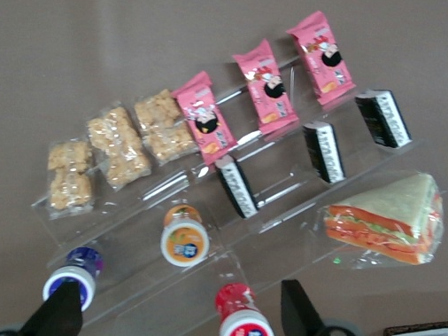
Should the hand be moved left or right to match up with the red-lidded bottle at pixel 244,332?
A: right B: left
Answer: A
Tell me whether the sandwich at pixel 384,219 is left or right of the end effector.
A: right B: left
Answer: A
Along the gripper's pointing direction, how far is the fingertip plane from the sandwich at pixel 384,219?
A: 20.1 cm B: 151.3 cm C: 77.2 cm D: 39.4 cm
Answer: A
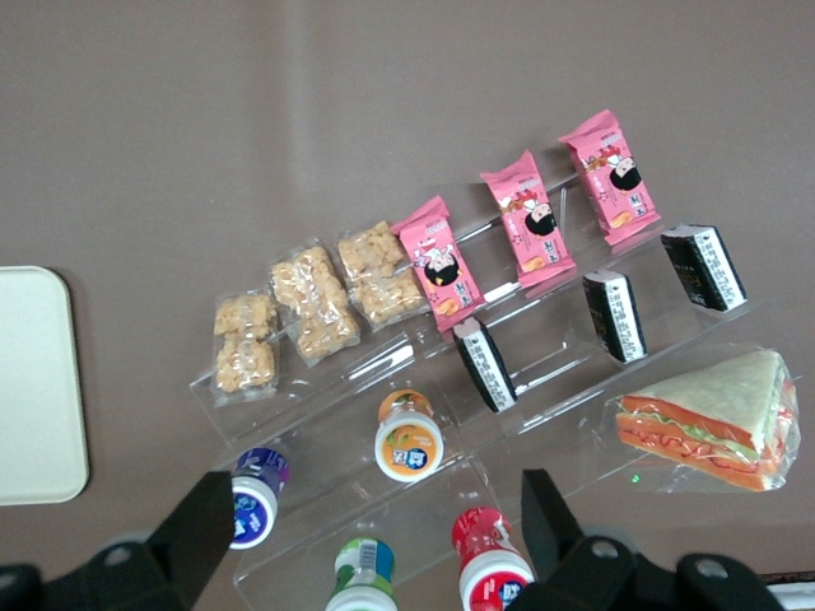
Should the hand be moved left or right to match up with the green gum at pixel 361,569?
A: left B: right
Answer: A
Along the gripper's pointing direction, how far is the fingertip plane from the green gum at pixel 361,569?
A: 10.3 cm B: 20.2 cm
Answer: B
